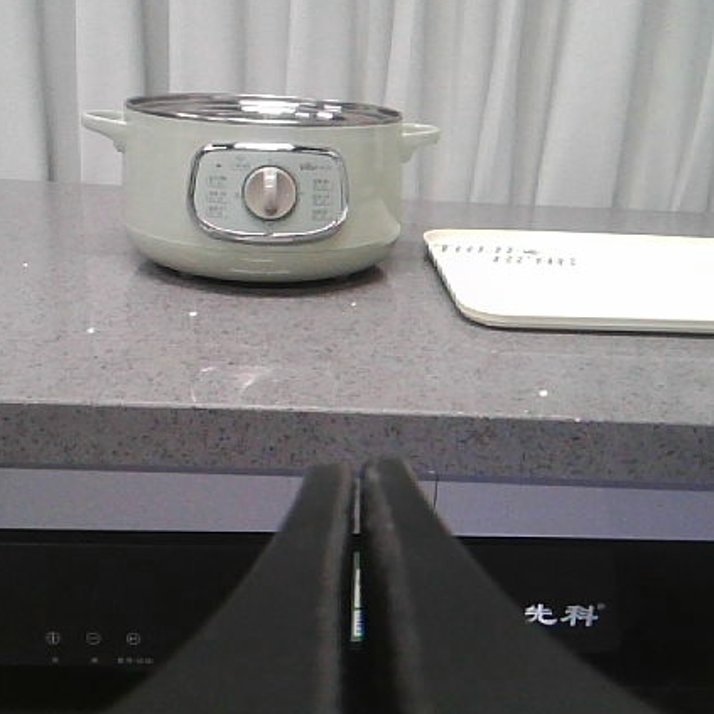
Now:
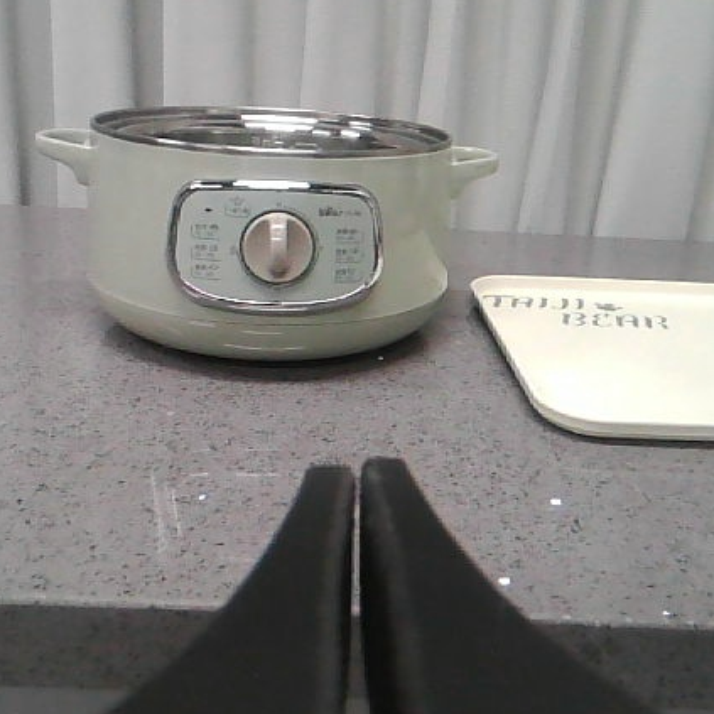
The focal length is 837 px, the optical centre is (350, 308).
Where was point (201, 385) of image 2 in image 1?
[214, 298]
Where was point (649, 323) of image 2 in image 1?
[560, 262]
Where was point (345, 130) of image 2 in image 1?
[320, 112]
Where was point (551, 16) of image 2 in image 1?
[494, 19]
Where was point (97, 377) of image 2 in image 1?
[135, 293]
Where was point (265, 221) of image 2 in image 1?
[261, 173]
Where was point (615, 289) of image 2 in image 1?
[537, 238]
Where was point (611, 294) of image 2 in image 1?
[534, 242]
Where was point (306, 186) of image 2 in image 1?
[290, 148]
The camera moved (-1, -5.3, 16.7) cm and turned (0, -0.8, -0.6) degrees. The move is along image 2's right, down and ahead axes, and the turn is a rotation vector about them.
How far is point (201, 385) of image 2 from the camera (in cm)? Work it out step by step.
In image 1: (214, 298)
Lens distortion: small
Without the rotation = (214, 298) rotated by (0, 0.8, 0.6) degrees = (226, 297)
Shift in y = 297 - 385 = -88 px
Pixels from centre = 297 - 308 = -11 px
Depth = (focal length · move down - pixels from centre · move ahead) / shift = (837 · (-5.3) - (-11) · 16.7) / (-88) = (-4436.1 - (-183.7)) / (-88) = -4252.4 / (-88) = 48.3 cm
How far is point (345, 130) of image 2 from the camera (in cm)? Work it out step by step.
In image 1: (320, 112)
Lens distortion: small
Without the rotation = (320, 112) rotated by (0, 0.8, 0.6) degrees = (334, 112)
Shift in y = 112 - 130 = -18 px
Pixels from centre = 112 - 308 = -196 px
Depth = (focal length · move down - pixels from centre · move ahead) / shift = (837 · (-5.3) - (-196) · 16.7) / (-18) = (-4436.1 - (-3273.2)) / (-18) = -1162.9 / (-18) = 64.6 cm
